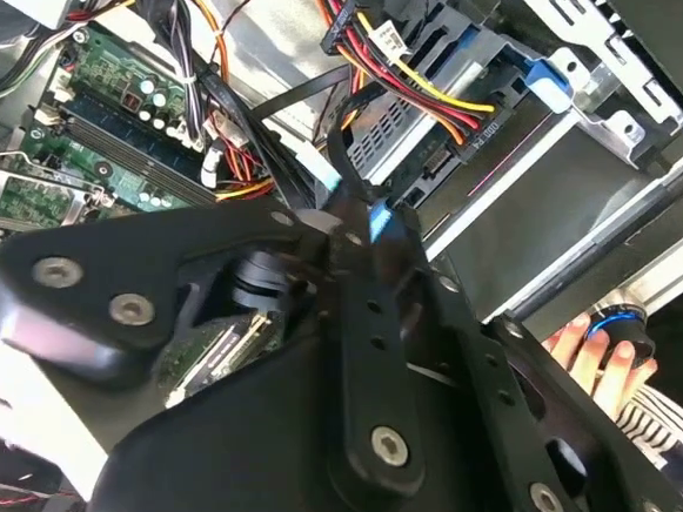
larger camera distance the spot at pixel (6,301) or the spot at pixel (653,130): the spot at pixel (653,130)
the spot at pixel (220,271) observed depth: 9.6 cm
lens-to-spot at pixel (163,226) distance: 8.8 cm
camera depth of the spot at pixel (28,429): 6.9 cm
